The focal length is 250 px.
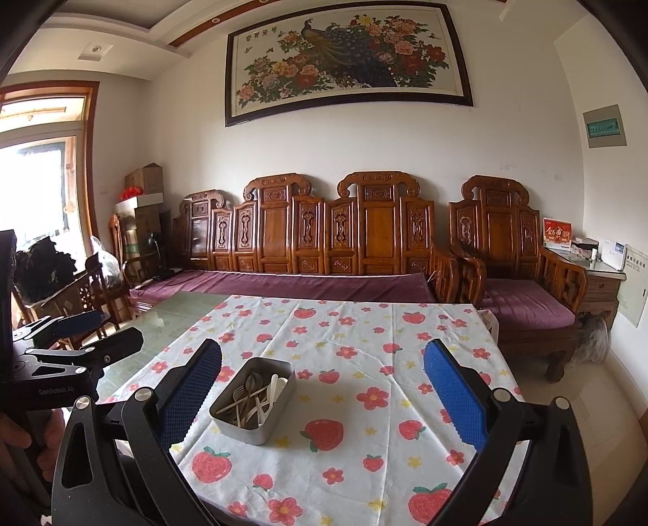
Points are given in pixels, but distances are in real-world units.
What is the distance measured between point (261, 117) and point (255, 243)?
0.96 m

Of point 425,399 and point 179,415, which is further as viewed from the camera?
point 425,399

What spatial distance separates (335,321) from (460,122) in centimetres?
147.8

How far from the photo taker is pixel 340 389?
0.53 metres

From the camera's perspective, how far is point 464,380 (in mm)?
79

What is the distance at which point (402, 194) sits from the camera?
4.764ft

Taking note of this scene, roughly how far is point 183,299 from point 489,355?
124.7 centimetres

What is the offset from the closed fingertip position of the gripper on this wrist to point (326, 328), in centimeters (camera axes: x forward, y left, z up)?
(65.1, -1.2, -14.0)

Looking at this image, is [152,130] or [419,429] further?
[152,130]

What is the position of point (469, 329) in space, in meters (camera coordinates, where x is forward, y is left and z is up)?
(0.688, -0.471, -0.181)

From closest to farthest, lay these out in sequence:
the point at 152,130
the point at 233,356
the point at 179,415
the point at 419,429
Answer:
the point at 179,415
the point at 419,429
the point at 233,356
the point at 152,130

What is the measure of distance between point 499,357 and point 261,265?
5.077 feet

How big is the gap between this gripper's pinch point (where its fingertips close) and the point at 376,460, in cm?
37.0

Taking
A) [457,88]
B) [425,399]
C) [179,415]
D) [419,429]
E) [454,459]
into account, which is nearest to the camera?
[179,415]

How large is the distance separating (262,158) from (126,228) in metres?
1.36

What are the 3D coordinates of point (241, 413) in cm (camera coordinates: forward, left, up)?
(43.7, 16.6, -28.9)

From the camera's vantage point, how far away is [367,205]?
1514mm

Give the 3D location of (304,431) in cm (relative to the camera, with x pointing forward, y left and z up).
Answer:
(41.3, 3.4, -30.8)

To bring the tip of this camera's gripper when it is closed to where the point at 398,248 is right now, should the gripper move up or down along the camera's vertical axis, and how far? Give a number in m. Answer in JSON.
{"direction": "up", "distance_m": 0.188}

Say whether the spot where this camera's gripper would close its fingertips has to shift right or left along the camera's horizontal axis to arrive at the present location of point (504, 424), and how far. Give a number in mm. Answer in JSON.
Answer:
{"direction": "right", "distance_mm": 56}

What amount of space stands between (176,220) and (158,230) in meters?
0.19

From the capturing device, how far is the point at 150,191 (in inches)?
70.96

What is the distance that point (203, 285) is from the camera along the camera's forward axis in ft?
4.99

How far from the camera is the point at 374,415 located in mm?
441

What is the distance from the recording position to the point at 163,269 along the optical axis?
1792 millimetres

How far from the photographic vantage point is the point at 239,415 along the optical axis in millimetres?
432

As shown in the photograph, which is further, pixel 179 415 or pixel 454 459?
pixel 454 459
